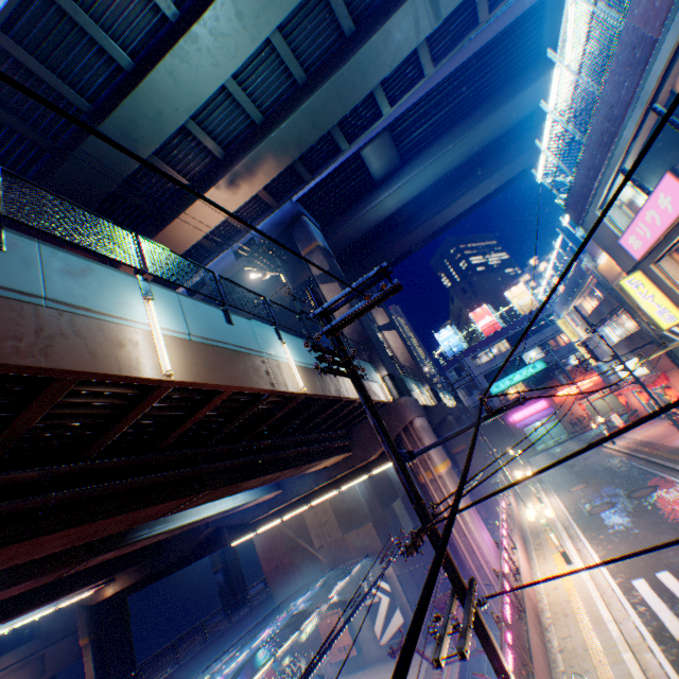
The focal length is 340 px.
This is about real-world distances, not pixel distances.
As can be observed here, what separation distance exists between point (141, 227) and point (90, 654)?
32689mm

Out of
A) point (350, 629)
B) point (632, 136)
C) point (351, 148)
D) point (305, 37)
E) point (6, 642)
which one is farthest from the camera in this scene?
point (6, 642)

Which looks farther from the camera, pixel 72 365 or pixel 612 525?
pixel 612 525

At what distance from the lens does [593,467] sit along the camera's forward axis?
25.1 meters

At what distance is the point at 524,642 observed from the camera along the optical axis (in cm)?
862

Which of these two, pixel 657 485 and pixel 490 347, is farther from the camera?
pixel 490 347

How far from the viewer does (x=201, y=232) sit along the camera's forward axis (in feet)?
69.0

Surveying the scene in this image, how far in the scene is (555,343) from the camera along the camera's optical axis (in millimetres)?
45625

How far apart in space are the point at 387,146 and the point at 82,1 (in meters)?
18.2

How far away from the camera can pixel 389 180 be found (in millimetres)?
27484

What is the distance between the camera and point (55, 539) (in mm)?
7184

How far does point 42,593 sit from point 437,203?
130 ft

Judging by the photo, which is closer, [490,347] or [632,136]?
[632,136]

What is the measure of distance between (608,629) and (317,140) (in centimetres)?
2310

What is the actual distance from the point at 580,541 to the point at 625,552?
266 centimetres

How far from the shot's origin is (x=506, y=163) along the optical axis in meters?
30.5

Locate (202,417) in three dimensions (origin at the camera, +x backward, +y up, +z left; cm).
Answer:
(-952, -219, 385)

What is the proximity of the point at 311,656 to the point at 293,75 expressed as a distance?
41.7m

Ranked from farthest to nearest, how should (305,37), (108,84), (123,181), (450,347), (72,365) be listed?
(450,347), (123,181), (305,37), (108,84), (72,365)

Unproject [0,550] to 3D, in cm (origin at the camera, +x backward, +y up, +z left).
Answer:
(-609, -378, 608)

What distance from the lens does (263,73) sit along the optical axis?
16594 millimetres

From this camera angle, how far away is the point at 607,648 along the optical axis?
8609mm

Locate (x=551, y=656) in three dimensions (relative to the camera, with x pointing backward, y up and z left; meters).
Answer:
(-9.24, -8.62, -5.76)
